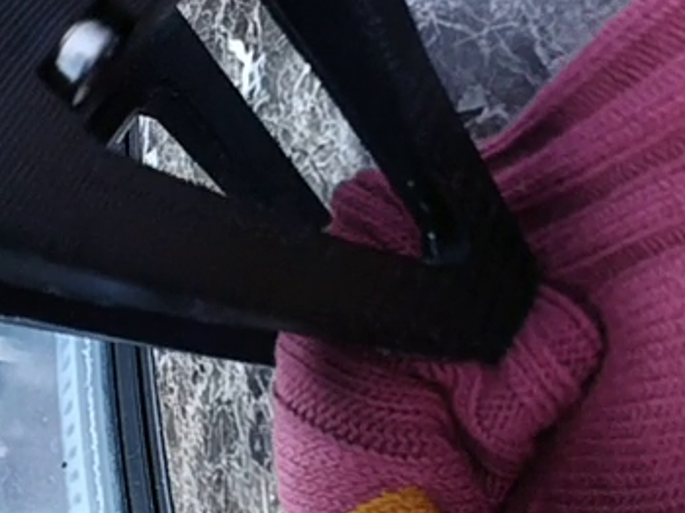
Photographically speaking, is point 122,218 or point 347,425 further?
point 347,425

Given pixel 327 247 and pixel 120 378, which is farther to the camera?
pixel 120 378

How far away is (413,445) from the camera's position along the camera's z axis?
8.4 centimetres

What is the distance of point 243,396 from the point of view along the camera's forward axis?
16.6 cm

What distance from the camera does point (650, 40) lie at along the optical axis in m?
0.072

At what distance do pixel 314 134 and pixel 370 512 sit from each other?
0.091m

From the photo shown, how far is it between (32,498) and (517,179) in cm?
38.7

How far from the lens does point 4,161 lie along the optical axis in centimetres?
4.2

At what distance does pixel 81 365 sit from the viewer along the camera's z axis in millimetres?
284

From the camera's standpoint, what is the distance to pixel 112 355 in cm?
26.0

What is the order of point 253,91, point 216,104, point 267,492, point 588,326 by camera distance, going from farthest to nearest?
point 253,91
point 267,492
point 216,104
point 588,326

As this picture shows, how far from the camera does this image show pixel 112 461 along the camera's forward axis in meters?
0.247

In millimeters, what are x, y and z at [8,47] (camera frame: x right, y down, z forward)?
(-24, -14, 42)

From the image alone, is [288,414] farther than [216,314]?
Yes

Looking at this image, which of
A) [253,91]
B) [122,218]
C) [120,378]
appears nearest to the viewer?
[122,218]

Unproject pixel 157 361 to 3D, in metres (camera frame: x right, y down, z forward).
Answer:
(-0.061, 0.035, 0.215)

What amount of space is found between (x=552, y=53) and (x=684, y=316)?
0.048 metres

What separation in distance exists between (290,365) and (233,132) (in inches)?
1.69

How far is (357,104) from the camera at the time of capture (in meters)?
0.078

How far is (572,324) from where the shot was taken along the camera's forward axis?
0.080m

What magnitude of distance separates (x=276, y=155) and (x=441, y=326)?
5.3 centimetres

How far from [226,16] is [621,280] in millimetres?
162

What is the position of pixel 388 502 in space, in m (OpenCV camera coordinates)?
(0.006, 0.032, 0.082)
